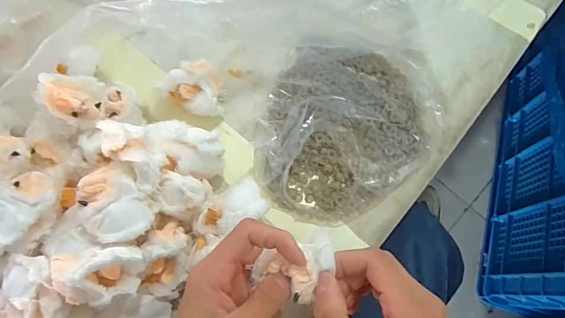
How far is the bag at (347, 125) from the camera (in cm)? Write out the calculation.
Endpoints: (253, 133), (434, 132)
Actual size ≈ 16.8 cm
Size in pixels = √((434 − 253)² + (133 − 132)²) = 181 px
Focal length ≈ 390 px
Distance = focal length × actual size ÷ size in pixels = 390 × 16.8 ÷ 181 = 36.2 cm
